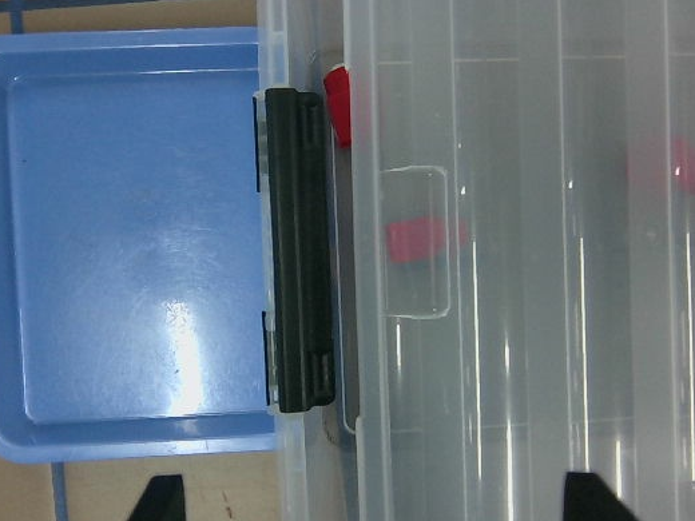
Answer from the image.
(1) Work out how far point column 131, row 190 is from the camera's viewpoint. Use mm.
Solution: Approximately 500 mm.
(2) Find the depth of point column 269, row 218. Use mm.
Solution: Approximately 344 mm.
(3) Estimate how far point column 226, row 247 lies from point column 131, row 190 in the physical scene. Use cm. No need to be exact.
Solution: Approximately 9 cm.
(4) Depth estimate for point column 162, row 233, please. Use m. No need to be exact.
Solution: Approximately 0.50 m.
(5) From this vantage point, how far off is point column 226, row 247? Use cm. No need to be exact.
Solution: Approximately 51 cm.
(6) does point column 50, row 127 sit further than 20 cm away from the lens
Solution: Yes.
